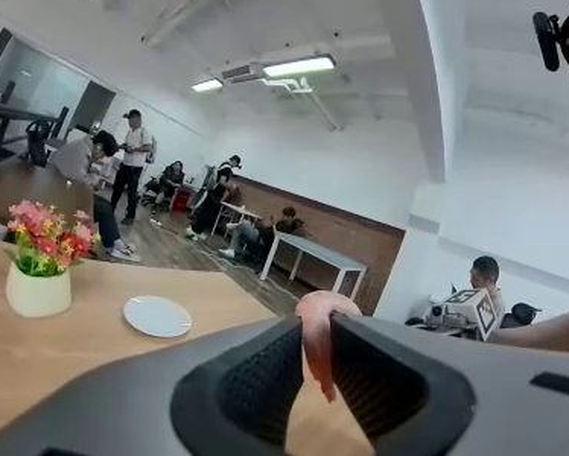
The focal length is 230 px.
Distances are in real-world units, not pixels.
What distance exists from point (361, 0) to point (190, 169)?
561.3 cm

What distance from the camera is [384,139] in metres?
3.315

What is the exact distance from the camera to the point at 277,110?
478.8 centimetres

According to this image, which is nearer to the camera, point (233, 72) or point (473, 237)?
point (473, 237)

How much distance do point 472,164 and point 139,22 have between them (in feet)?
22.660

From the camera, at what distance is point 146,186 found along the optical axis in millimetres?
4864

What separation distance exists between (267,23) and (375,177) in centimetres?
288.2

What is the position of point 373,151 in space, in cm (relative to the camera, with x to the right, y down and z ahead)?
(143.9, -124.1, 340.5)

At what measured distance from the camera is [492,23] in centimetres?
112.3

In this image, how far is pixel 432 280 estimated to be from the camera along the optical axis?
2.577 metres

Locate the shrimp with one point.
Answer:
[315, 324]

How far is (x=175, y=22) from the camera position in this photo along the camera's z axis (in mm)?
3024

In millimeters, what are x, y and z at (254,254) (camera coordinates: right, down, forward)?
(-495, 448, 3857)

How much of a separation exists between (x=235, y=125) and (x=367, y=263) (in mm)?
4939

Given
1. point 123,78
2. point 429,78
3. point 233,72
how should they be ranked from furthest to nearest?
point 123,78 > point 233,72 > point 429,78

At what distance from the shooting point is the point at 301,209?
4177 mm

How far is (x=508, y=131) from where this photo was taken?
2.027 metres

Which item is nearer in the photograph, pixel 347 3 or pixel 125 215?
pixel 347 3
